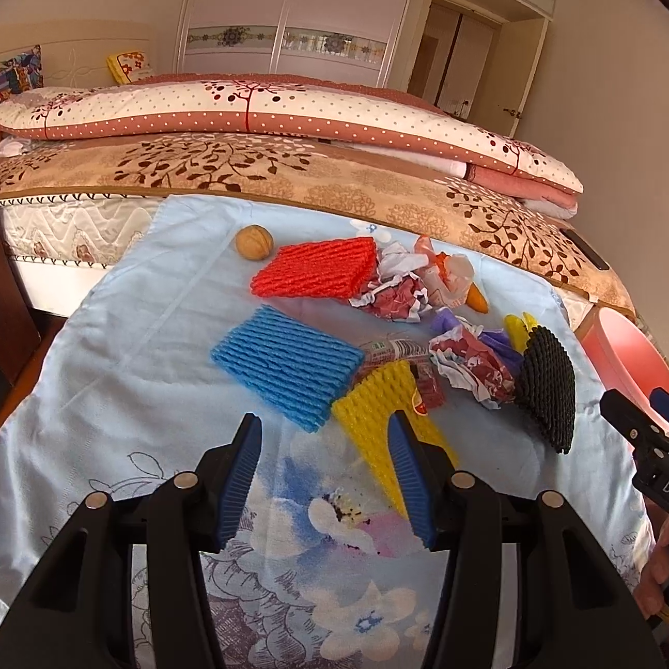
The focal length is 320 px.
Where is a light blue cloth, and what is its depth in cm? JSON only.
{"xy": [127, 328], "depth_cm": 20.1}
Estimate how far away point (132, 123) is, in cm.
51.6
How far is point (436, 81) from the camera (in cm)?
243.0
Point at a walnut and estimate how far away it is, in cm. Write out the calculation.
Pixel: (254, 244)
Opposite edges: (254, 224), (254, 261)
Size in pixels = 261 - 224 = 37 px
Real size ≈ 3.4 cm
Distance = focal length × real size / size in pixels = 320 × 3.4 / 37 = 29.4 cm
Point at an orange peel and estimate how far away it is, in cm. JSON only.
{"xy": [477, 298], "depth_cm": 29.9}
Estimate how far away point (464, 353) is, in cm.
21.0
